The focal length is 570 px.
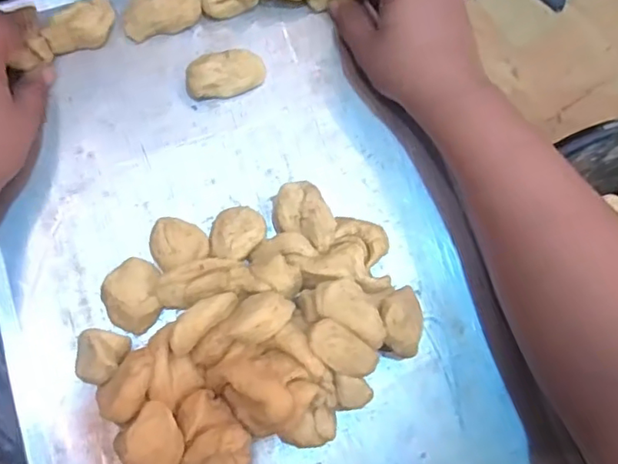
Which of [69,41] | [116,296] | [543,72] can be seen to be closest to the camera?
[116,296]

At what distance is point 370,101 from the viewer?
1.367 ft

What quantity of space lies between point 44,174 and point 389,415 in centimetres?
27.3

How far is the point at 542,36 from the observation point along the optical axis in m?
0.923

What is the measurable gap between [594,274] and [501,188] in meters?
0.065

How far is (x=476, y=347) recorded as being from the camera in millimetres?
390

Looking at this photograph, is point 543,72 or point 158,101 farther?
point 543,72

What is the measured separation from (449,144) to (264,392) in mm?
188

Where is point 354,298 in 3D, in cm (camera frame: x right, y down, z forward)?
(2.4, 3.9, 33.8)

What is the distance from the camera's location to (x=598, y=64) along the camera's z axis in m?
0.929

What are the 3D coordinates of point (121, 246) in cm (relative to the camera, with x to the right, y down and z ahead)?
(-12.4, 1.0, 36.2)

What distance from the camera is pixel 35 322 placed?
337 millimetres

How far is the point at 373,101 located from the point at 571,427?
235 millimetres

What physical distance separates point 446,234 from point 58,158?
267 mm

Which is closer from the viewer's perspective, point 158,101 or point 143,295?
point 143,295

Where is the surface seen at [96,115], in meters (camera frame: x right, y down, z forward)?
(-0.147, -0.081, 0.376)

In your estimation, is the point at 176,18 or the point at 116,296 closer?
the point at 116,296

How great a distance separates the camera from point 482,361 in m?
0.389

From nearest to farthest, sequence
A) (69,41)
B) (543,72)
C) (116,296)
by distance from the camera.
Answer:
(116,296) < (69,41) < (543,72)

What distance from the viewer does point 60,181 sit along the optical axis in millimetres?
360

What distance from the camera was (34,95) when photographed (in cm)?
34.0

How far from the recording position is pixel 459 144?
0.365m
